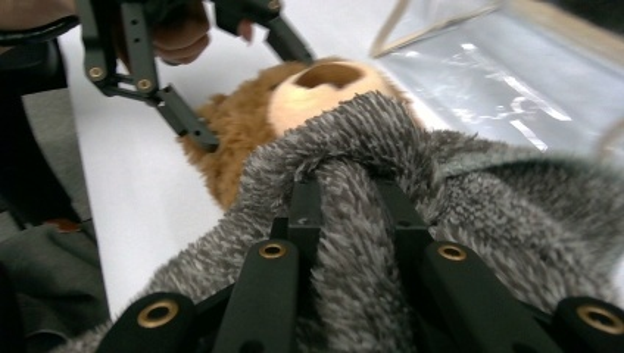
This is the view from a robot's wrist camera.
- does the spot at pixel (586, 299) exceed 110 mm in distance from the camera
Answer yes or no.
- No
- does the grey garment at (471, 191) exceed 72 mm in distance from the camera
Answer yes or no.
- Yes
- does the spot at pixel (167, 94) exceed 380 mm in distance from the camera
Answer yes or no.
- No
- does the spot at pixel (430, 175) exceed 200 mm in distance from the camera
Answer yes or no.
- No
- does the spot at pixel (515, 97) exceed 700 mm in distance from the camera
Answer yes or no.
- No
- does the spot at pixel (59, 141) exceed 900 mm in distance from the camera
Answer yes or no.
- Yes
